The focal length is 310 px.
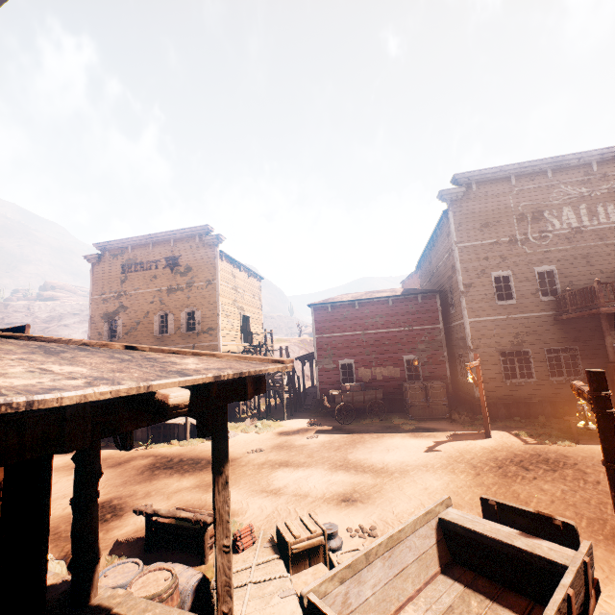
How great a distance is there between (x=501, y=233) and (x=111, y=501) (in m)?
19.9

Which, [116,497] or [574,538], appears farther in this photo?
[116,497]

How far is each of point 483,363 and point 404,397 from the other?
4714 mm

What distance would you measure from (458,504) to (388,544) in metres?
5.13

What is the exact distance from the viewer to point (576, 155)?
15.5 metres

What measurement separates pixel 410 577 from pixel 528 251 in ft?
55.0

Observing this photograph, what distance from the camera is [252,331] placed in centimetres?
2494

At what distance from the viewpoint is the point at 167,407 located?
185 centimetres

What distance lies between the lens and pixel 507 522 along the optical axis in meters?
4.38

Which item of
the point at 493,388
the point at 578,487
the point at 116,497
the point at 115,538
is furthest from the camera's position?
the point at 493,388

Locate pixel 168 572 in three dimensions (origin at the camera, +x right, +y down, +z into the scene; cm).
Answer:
(-198, 377, 438)

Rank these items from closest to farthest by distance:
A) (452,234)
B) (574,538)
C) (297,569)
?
(574,538) → (297,569) → (452,234)

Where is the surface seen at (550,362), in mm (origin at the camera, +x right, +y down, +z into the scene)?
(11725, 2670, 14859)

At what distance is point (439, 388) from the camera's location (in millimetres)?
16469

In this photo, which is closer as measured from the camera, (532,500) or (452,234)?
(532,500)

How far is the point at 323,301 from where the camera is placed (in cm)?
2075

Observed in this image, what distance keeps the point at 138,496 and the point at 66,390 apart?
10250 mm

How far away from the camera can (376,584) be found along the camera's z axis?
3.38m

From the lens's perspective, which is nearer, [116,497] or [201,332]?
[116,497]

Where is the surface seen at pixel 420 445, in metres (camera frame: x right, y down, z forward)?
(4.45, 5.44, 12.12)

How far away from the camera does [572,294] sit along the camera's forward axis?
1375cm

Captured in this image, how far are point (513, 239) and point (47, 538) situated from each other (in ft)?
63.3

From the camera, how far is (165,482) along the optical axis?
10.2 metres
